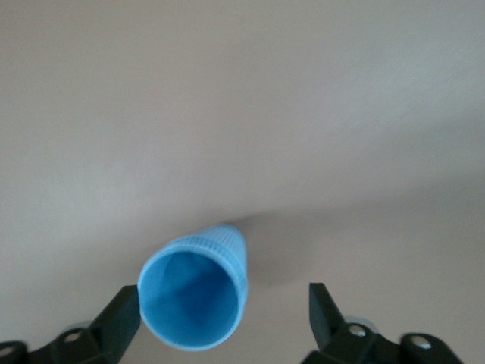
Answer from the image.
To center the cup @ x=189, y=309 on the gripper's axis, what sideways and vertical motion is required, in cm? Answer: Move 3.4 cm left and 5.4 cm down.
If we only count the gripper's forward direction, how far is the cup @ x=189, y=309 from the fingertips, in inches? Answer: Around 2.9 in forward.
